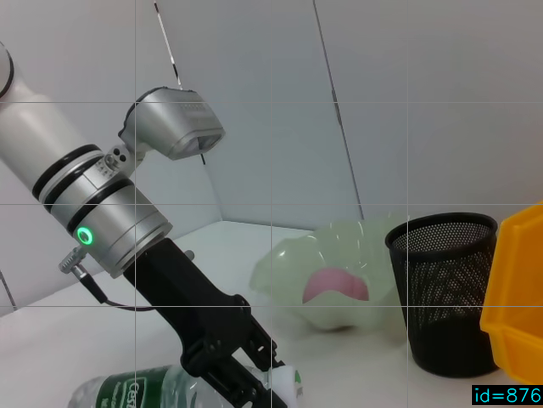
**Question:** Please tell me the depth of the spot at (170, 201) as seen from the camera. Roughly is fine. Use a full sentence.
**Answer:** From where the picture was taken, the spot at (170, 201) is about 1016 millimeters away.

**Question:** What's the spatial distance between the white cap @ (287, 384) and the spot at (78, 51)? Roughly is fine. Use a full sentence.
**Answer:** The white cap @ (287, 384) and the spot at (78, 51) are 740 millimeters apart.

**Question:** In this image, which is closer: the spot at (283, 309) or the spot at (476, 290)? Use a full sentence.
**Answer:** In this photo, of the spot at (283, 309) and the spot at (476, 290), the one closer to the camera is the spot at (476, 290).

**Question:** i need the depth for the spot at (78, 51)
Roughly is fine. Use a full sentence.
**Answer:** Along the camera's viewing axis, the spot at (78, 51) is 894 millimeters out.

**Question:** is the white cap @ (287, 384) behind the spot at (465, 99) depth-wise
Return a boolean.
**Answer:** false

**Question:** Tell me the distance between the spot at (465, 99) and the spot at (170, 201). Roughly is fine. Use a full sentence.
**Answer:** The spot at (465, 99) and the spot at (170, 201) are 630 millimeters apart.

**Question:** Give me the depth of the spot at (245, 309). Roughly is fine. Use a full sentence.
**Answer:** The distance from the camera to the spot at (245, 309) comes out to 374 millimeters.

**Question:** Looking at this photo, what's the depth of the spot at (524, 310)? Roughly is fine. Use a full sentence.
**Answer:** Along the camera's viewing axis, the spot at (524, 310) is 347 millimeters out.

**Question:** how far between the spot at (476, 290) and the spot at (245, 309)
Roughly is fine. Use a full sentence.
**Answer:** The real-world distance between the spot at (476, 290) and the spot at (245, 309) is approximately 166 millimeters.

